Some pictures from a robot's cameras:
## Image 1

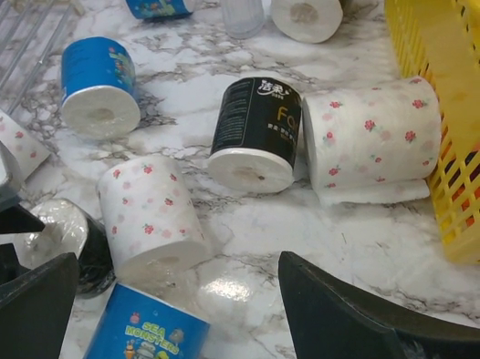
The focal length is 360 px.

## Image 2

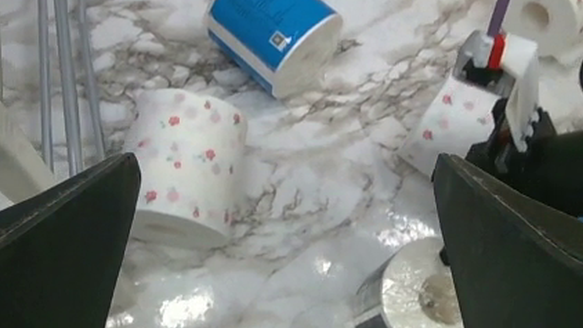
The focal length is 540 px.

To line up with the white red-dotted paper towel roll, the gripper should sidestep left.
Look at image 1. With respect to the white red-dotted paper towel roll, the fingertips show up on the left side of the frame.
